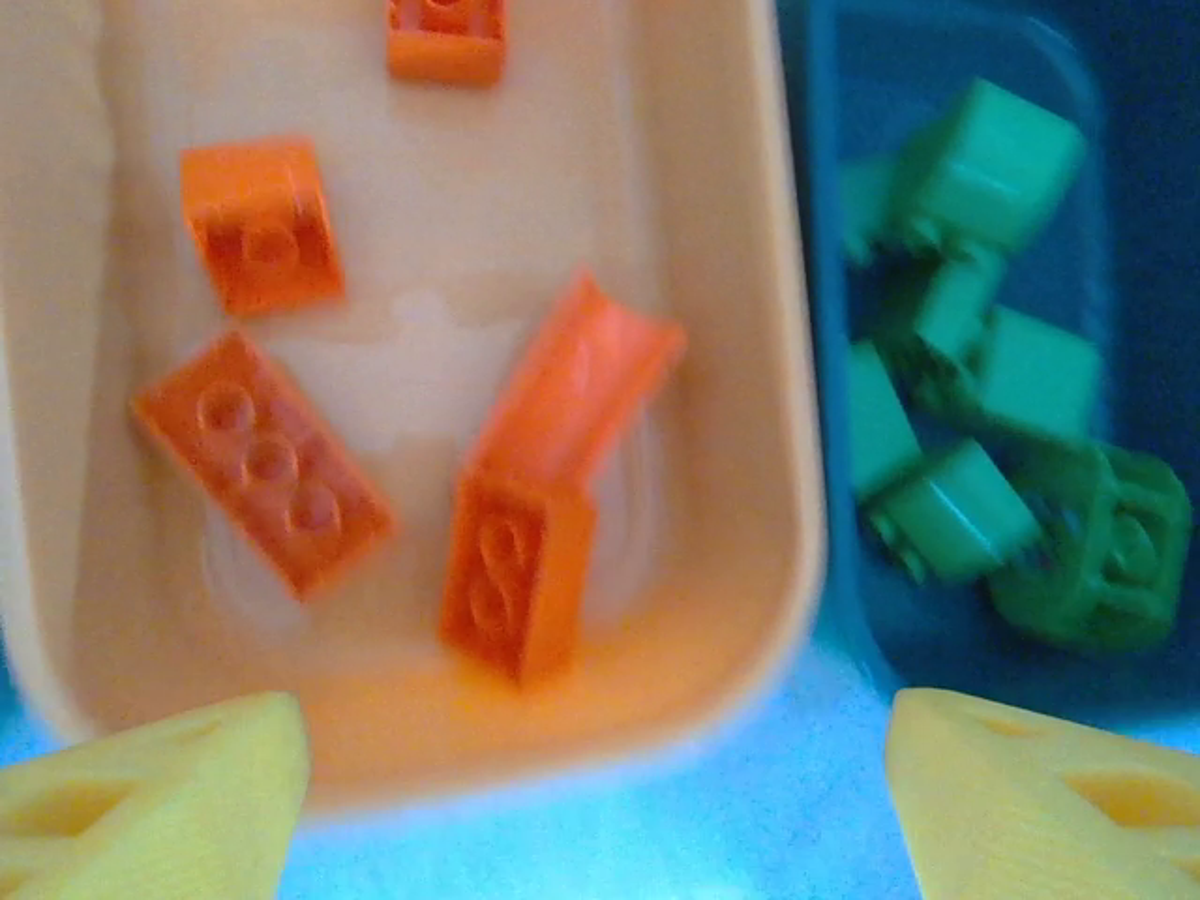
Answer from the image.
Operator: A box must be placed so both the small red-orange studded plastic brick at column 522, row 533 and the red-orange lego at column 239, row 426 are to its left in the image. Which one should it sit just beside, the red-orange lego at column 239, row 426 or the small red-orange studded plastic brick at column 522, row 533?
Robot: the small red-orange studded plastic brick
Operator: After flipping this image so left swaps with right, is the red-orange lego at column 239, row 426 on the left or right?
Robot: right
